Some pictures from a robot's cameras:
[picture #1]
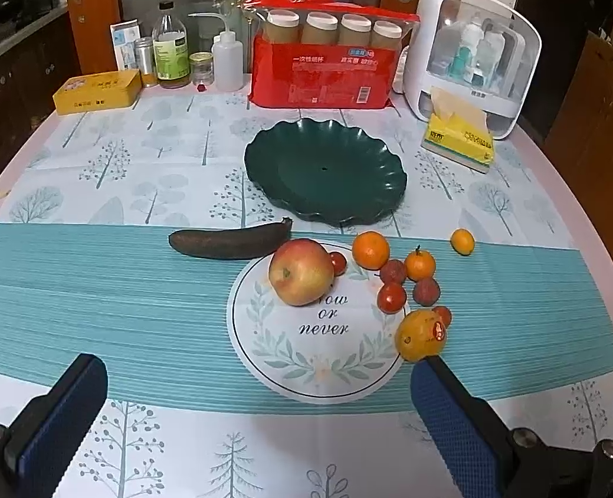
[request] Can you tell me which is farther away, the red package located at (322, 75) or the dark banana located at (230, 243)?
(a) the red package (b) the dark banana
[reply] a
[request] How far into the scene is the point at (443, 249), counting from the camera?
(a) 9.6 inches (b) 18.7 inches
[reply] b
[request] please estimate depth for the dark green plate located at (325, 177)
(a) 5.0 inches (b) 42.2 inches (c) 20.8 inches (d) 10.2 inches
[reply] c
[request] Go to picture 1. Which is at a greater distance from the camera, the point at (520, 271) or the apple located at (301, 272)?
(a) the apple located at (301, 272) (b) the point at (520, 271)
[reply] b
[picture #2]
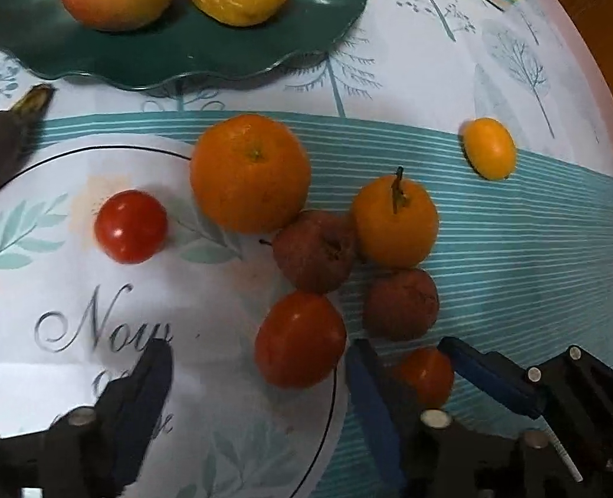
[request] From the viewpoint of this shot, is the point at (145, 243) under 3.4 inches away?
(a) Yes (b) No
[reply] b
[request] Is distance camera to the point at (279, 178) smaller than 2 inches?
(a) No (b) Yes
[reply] a
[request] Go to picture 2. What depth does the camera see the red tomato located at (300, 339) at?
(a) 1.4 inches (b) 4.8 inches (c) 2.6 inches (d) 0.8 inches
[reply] b
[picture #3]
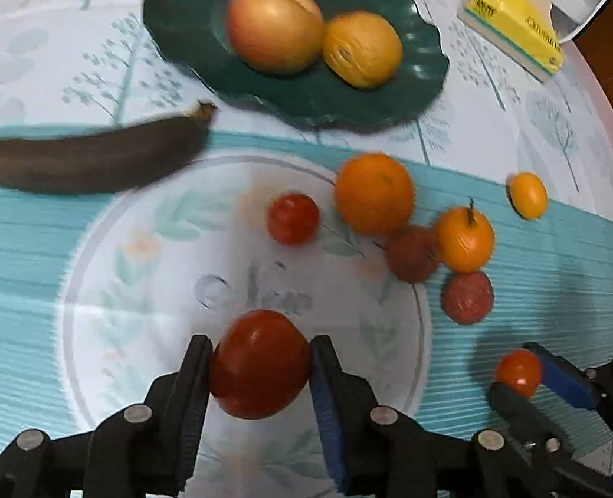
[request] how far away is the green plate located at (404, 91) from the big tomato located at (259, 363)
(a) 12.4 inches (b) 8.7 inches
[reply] b
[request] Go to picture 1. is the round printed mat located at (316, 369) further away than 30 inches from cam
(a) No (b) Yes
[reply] a
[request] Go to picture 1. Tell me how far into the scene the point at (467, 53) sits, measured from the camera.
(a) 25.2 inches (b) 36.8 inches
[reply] a
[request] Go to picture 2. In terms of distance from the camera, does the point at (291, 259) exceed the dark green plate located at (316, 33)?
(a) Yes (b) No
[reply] b
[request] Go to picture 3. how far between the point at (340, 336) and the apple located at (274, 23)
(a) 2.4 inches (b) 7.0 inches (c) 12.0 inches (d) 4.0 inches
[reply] b
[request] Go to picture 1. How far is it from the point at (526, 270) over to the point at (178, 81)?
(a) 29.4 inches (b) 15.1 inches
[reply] a
